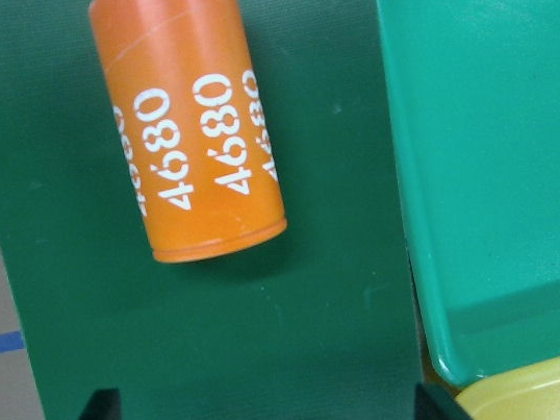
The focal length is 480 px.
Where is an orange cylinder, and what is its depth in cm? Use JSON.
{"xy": [168, 29], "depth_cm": 13.3}
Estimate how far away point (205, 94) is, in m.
0.137
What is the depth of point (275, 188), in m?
0.152
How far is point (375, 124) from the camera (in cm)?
17.4
